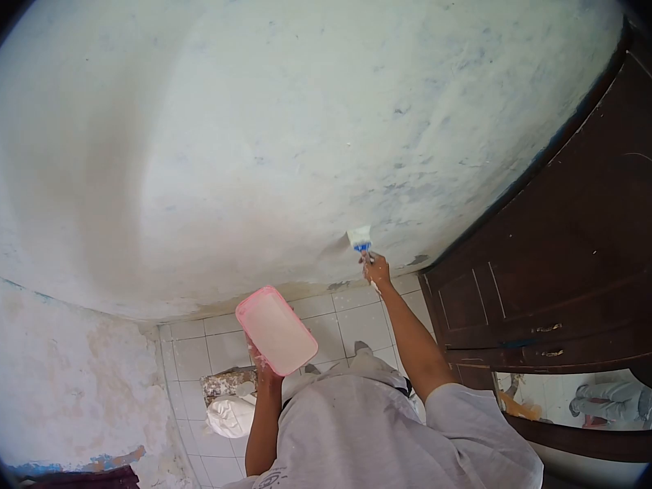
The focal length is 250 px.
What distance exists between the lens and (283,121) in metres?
0.32

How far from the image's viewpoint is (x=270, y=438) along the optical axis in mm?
394

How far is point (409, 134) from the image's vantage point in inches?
15.77

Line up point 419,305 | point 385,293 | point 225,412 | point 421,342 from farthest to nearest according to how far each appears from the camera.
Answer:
1. point 419,305
2. point 225,412
3. point 385,293
4. point 421,342

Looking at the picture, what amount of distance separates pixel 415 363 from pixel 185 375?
1671 millimetres

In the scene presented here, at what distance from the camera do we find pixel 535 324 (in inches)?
24.21

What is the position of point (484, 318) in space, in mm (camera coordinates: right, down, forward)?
(703, 321, 911)

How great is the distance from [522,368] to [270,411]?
0.93 m

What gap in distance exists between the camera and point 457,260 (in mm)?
1125

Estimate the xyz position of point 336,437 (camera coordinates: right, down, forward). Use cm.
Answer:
(1.5, 26.8, 27.4)

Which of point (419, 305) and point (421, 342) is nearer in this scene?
point (421, 342)

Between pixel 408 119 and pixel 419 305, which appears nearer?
pixel 408 119

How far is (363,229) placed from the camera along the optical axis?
0.73m

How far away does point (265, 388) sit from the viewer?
1.580ft

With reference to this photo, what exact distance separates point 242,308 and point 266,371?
0.15 metres

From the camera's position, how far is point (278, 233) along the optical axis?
0.66 metres

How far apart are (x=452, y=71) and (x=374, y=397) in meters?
0.58

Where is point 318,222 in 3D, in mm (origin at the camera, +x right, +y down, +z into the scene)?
(-20, -56, 647)

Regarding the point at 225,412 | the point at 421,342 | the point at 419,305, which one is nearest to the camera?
the point at 421,342

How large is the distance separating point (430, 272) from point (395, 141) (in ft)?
3.96

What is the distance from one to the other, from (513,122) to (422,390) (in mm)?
585

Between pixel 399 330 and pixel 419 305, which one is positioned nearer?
pixel 399 330

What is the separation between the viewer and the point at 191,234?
0.52 metres
